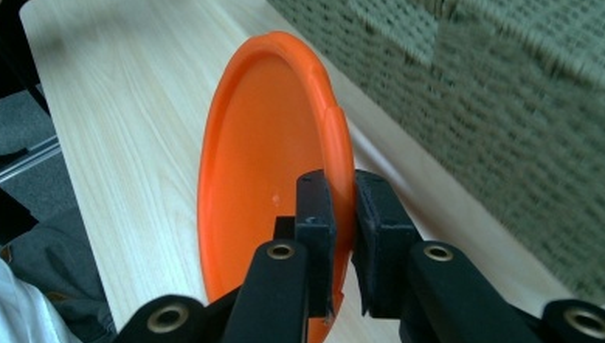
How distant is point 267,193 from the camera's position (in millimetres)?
203

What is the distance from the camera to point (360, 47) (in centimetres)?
25.3

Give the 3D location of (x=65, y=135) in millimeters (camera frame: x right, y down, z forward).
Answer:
(-226, -34, 322)

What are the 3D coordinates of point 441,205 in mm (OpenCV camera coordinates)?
(95, 23, 231)

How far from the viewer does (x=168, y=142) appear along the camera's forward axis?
0.297m

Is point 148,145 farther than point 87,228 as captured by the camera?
Yes

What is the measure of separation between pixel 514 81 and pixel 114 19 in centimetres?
42.8

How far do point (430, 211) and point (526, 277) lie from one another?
0.067 meters

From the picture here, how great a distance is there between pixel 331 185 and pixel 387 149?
6.88 inches

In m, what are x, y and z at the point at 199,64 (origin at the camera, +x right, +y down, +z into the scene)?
(-0.103, -0.107, 0.338)

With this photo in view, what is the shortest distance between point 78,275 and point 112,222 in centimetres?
13.0

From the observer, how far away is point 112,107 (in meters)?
0.329

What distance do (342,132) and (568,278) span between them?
18.4 cm

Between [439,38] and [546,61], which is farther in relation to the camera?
[439,38]

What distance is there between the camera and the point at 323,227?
74 millimetres

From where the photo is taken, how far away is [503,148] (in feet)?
0.593

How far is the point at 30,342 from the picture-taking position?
0.278 metres

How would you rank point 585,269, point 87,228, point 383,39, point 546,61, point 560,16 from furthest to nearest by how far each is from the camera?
point 560,16 → point 87,228 → point 383,39 → point 585,269 → point 546,61

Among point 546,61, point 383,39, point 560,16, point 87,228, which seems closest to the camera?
point 546,61

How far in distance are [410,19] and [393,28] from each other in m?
0.019

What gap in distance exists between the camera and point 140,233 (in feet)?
0.848

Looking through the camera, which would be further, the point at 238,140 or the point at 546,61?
the point at 238,140

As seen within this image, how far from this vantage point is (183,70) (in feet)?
1.108
